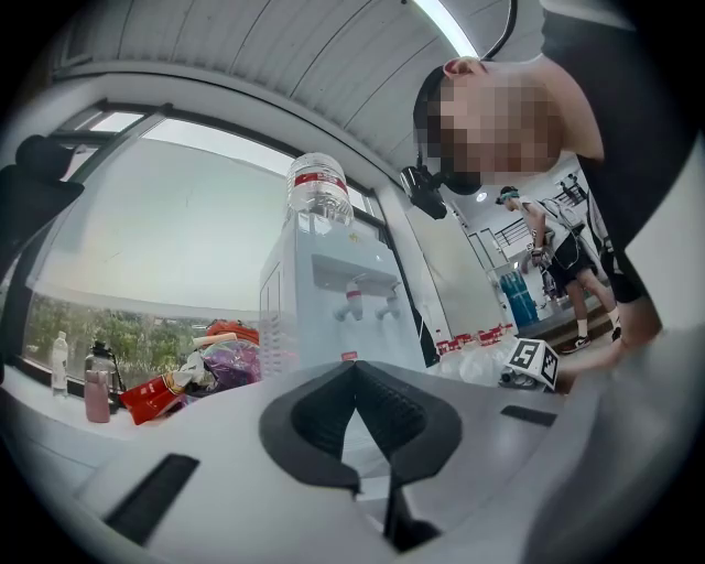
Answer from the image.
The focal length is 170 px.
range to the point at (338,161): 1.701 meters
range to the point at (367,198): 2.151 meters
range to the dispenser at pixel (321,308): 0.263 meters
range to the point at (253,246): 0.847 meters
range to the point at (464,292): 1.189 meters
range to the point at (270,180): 1.112 meters
